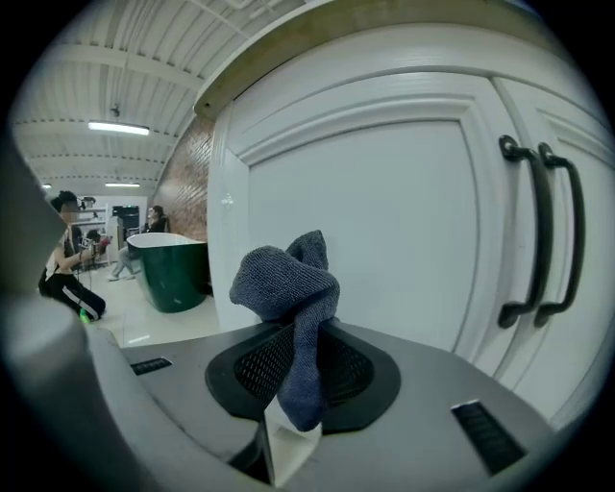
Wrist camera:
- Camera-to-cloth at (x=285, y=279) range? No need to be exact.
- about 3 inches
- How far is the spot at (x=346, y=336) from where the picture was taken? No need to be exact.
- about 3 inches
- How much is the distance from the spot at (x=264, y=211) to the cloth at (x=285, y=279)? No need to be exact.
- about 3 inches
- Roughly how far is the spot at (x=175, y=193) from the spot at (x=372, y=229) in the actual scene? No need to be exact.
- about 118 inches
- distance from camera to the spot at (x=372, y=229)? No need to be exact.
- about 4 inches
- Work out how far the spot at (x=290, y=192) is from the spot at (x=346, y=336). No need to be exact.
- about 5 inches
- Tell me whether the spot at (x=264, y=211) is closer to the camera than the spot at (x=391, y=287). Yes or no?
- no
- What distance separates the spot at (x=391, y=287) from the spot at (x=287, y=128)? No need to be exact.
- about 7 inches
